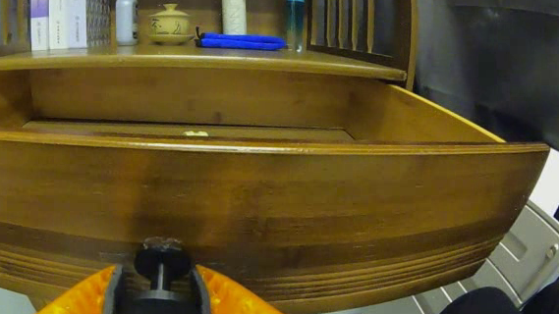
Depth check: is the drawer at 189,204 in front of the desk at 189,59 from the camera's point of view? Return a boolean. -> True
